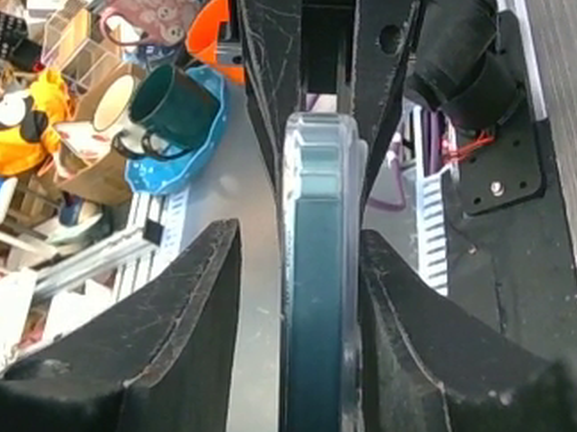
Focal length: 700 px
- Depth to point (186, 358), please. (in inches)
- Somewhere near 3.3 inches.
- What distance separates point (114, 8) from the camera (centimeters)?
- Approximately 98.4 centimeters.
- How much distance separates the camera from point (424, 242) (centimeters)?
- Somewhere near 58.7 centimeters.
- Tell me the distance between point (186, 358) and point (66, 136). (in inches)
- The distance is about 107.5 inches.
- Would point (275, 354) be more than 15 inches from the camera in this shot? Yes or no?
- Yes.
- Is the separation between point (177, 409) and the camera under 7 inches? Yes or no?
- Yes.
